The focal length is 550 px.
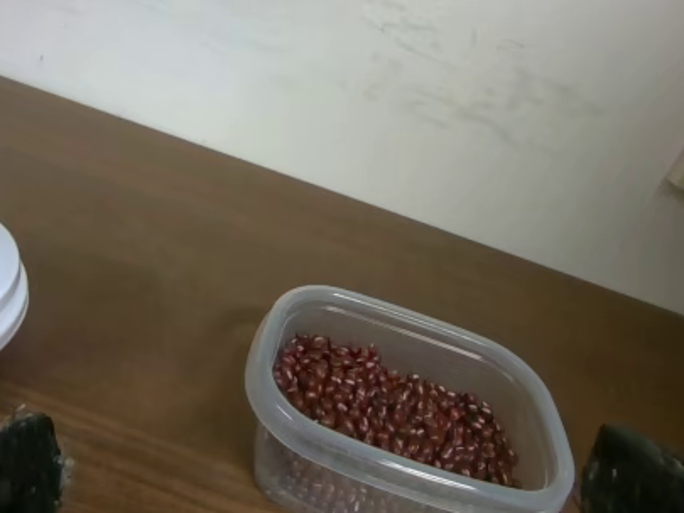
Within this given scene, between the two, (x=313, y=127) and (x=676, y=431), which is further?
(x=313, y=127)

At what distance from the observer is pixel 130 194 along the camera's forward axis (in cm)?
47.2

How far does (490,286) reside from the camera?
1.844 ft

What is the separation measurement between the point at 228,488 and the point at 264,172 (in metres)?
0.39

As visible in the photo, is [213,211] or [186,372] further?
[213,211]

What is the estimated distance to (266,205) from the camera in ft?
1.78

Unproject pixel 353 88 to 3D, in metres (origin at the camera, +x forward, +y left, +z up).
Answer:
(0.574, -0.012, 0.177)

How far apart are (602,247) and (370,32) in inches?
14.09

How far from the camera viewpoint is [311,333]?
316mm

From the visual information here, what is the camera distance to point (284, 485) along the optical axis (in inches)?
10.47

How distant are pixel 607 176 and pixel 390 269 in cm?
27.2

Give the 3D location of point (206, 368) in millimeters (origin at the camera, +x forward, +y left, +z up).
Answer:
(336, 83, -69)

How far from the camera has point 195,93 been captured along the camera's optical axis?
58.8cm

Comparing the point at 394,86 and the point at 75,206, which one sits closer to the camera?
the point at 75,206

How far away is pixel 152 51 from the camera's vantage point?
56.9cm

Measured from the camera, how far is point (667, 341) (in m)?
0.59

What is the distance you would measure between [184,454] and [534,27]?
492 millimetres

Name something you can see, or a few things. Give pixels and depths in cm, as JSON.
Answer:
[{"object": "beans", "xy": [389, 410], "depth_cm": 29.1}]
